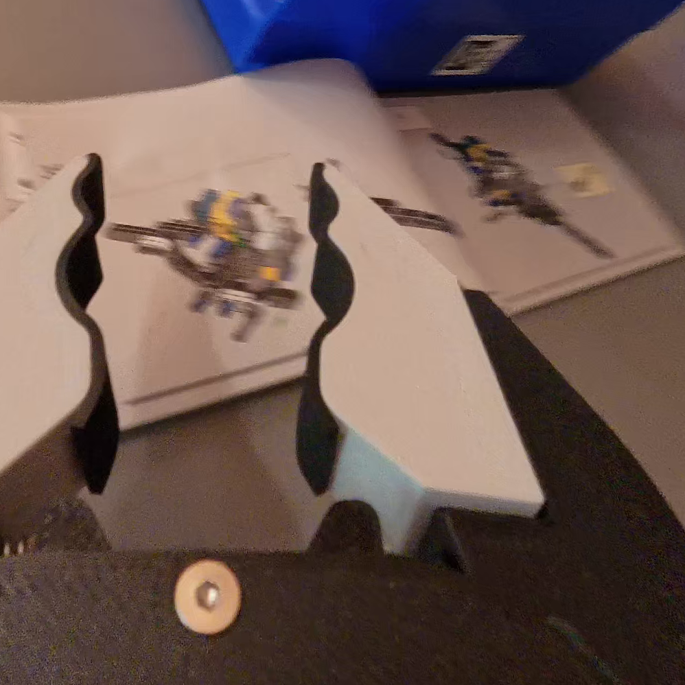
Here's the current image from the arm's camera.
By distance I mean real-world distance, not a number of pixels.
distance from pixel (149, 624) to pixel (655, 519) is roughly 5.5 cm
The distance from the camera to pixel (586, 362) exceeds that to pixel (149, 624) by 23.4 cm.
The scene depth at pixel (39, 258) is 8.7 cm.
